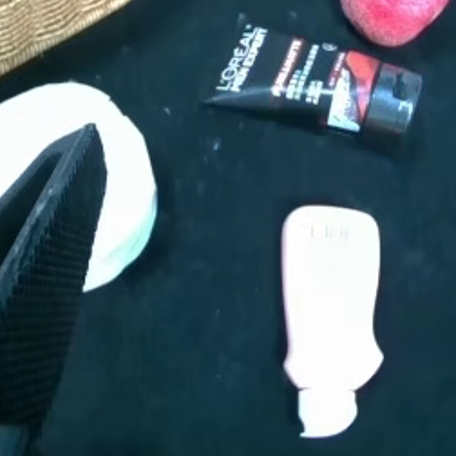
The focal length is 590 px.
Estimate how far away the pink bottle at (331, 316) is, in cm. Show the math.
Actual size ≈ 11.4 cm
Edge pixels: (330, 206), (334, 434)
Size in the image = √((334 − 330)² + (434 − 206)²) = 228 px
Depth = focal length × actual size / size in the image = 590 × 11.4 / 228 = 29.5 cm
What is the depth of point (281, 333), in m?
0.314
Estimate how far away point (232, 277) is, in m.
0.321
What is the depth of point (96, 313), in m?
0.294
